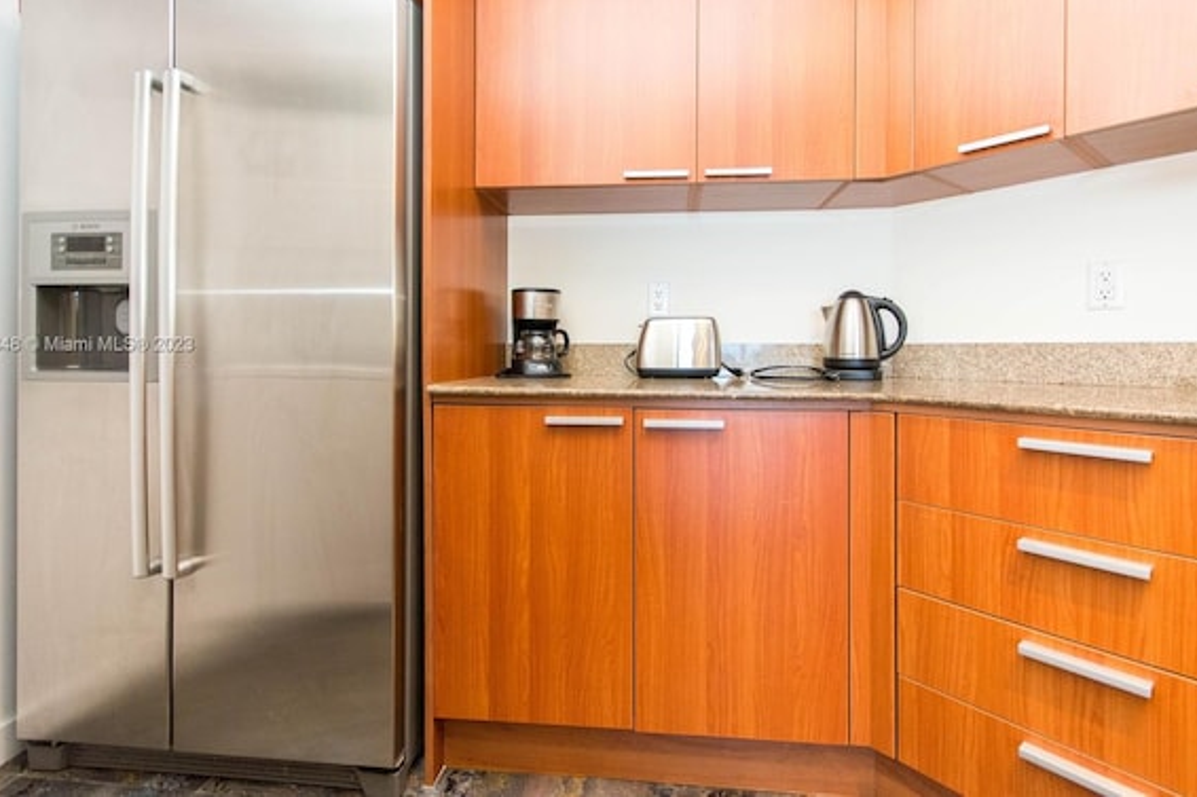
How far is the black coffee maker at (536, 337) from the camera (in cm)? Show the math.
Endpoints: (536, 287), (536, 377)
Actual size ~ 25.7 cm
Size in the image = 377 - 287 = 90 px
Focal length ~ 630 px
Distance = focal length * actual size / size in the image = 630 * 25.7 / 90 = 179.9 cm
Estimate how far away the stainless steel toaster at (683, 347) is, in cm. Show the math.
Endpoints: (634, 352), (722, 352)
Actual size ~ 24.6 cm
Size in the image = 722 - 634 = 88 px
Distance = focal length * actual size / size in the image = 630 * 24.6 / 88 = 176.1 cm
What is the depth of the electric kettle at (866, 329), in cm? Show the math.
Endpoints: (858, 290), (858, 379)
Actual size ~ 24.8 cm
Size in the image = 379 - 290 = 89 px
Distance = focal length * actual size / size in the image = 630 * 24.8 / 89 = 175.6 cm
